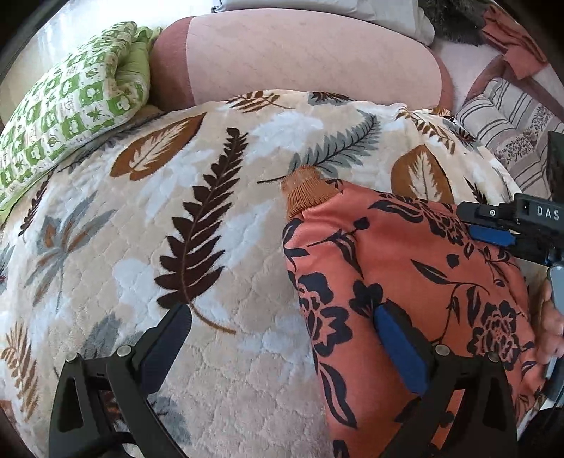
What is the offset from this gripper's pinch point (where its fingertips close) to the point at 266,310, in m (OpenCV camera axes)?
(-0.010, 0.012, 0.015)

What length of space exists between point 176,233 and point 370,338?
0.168m

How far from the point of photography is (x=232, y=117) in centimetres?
27.7

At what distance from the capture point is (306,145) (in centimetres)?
24.3

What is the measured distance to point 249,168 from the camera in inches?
8.56

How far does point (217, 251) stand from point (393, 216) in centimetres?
13.3

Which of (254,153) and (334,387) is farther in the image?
(254,153)

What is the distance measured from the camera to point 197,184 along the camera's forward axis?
20.4 cm

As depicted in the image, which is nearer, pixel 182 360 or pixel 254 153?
pixel 182 360

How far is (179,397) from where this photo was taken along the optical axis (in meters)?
0.107

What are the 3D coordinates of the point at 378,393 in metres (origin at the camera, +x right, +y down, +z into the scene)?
(0.045, 0.070, 0.074)

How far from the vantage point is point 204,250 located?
0.548ft

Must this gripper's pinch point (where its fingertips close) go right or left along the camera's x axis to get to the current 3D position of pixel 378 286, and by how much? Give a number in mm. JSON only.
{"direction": "right", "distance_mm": 53}

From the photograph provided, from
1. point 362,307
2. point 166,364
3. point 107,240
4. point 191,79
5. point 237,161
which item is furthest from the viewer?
point 191,79

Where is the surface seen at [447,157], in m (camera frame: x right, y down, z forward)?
(0.273, -0.140, 0.257)

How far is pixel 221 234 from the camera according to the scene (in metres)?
0.176

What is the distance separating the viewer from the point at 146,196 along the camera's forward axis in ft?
0.643

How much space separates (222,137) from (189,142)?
46 mm

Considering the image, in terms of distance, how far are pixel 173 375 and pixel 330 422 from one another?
105mm

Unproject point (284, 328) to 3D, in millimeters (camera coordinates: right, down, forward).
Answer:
(3, 58, 139)

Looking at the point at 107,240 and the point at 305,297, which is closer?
the point at 305,297

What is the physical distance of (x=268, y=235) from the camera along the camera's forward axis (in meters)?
0.176

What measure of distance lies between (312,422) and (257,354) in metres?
0.061

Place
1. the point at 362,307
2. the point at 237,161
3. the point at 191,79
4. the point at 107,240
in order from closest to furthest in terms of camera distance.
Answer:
the point at 362,307 < the point at 107,240 < the point at 237,161 < the point at 191,79

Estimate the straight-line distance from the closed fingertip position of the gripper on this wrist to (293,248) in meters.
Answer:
0.032

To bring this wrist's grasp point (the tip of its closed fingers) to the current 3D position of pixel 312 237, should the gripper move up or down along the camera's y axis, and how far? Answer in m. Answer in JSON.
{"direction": "up", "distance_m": 0.037}

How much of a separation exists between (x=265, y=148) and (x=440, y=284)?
222mm
